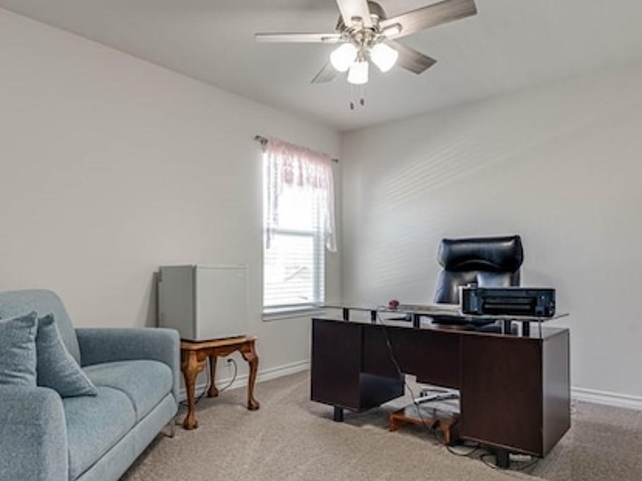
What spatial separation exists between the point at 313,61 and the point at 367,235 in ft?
6.66

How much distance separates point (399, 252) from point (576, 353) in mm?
1698

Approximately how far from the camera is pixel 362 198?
5.03 m

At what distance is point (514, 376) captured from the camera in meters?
2.39

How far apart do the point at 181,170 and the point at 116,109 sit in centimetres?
63

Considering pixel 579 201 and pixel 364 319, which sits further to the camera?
pixel 579 201

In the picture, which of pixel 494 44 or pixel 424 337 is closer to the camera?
pixel 424 337

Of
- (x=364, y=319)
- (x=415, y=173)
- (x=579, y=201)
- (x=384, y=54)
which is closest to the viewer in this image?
(x=384, y=54)

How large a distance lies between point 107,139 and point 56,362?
1.77m

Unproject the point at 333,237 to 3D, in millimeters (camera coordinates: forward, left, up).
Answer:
(4860, -115, 22)

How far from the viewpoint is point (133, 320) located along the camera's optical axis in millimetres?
3223

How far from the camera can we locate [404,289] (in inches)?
183

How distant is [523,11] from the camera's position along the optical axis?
288cm

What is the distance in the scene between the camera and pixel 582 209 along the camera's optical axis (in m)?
3.78

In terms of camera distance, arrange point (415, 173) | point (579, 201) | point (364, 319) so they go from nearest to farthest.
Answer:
point (364, 319) < point (579, 201) < point (415, 173)

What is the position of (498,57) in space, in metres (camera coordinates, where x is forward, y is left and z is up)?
(3.48, -1.22, 1.25)

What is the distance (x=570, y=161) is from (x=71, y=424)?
3.79m

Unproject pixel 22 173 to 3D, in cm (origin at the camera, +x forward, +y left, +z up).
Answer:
(270, 174, 39)

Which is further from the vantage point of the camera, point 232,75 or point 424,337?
point 232,75

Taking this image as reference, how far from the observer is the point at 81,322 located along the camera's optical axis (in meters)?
2.92

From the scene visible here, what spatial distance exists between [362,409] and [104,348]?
160 centimetres

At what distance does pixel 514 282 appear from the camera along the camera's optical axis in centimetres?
320

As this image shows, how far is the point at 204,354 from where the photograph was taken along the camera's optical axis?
303cm
